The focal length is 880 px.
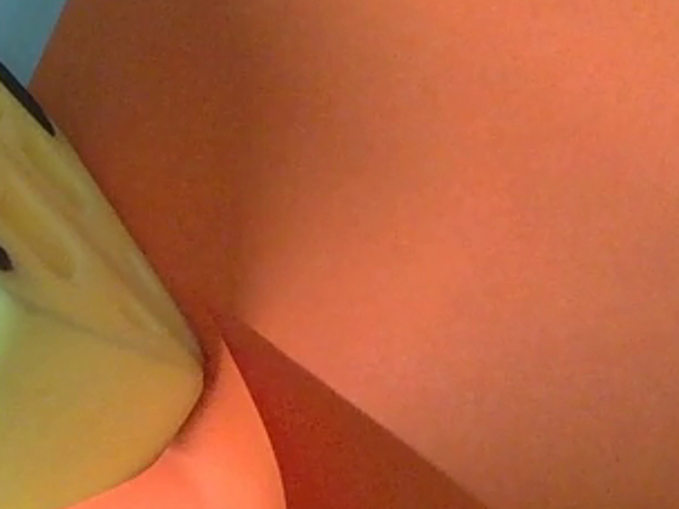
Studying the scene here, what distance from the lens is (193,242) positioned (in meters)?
0.103

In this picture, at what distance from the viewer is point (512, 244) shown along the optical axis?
0.087 m

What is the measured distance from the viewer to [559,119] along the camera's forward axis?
0.282 ft

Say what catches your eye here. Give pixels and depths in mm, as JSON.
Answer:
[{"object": "paper", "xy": [566, 83], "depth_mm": 86}]

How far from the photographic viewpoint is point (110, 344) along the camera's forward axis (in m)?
0.076

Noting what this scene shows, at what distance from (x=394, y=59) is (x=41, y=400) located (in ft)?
0.164

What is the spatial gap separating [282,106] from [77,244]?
1.15 inches

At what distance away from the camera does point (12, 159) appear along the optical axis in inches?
3.22

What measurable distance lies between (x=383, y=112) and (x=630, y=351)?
0.114 feet

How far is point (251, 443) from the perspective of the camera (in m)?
0.097

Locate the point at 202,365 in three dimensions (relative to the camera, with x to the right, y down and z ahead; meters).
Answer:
(-0.015, 0.012, 0.096)

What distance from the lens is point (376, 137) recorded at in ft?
0.308

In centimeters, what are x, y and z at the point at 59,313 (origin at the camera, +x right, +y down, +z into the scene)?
(-2.2, 0.5, 6.9)

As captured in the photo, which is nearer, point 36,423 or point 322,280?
point 36,423

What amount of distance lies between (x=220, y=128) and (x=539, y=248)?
0.131ft

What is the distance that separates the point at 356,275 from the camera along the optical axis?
94 mm

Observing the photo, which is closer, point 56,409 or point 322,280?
point 56,409
